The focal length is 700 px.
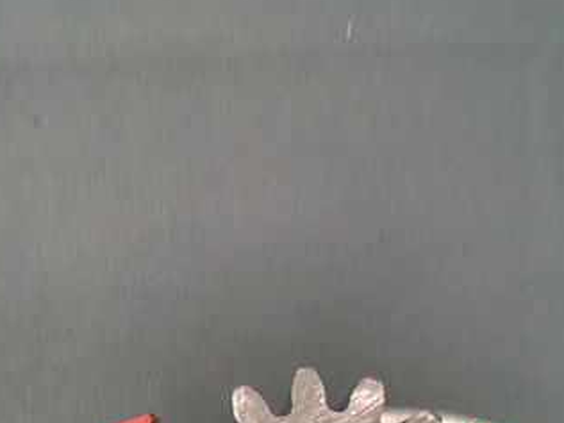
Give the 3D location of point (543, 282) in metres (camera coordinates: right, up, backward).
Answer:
(0.056, -0.015, -0.150)

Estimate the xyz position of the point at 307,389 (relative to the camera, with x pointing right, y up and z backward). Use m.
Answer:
(0.003, -0.023, -0.086)

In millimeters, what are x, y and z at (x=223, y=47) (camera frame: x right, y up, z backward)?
(-13, 36, -156)

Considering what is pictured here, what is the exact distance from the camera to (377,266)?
14.7 cm

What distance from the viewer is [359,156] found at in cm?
15.3

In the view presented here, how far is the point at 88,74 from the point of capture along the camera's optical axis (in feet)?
0.492

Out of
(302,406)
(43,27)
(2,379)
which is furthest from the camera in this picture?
(43,27)

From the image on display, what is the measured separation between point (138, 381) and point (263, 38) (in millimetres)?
79

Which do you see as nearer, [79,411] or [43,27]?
[79,411]

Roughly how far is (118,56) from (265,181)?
0.137 ft

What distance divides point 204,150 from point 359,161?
0.033 meters

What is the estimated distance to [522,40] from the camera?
16.5cm

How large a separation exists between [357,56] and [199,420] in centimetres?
8.6

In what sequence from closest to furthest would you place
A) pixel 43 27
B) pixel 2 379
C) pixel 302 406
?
pixel 302 406, pixel 2 379, pixel 43 27

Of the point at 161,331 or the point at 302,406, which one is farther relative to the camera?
the point at 161,331

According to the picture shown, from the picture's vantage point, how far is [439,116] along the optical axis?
0.158 meters

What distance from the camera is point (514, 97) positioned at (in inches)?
6.35

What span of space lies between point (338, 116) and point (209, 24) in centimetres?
3.5

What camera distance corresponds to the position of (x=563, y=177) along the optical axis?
0.157 meters

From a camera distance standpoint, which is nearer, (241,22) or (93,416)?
(93,416)

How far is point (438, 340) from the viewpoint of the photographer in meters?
0.144

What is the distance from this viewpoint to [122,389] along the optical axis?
13.3cm
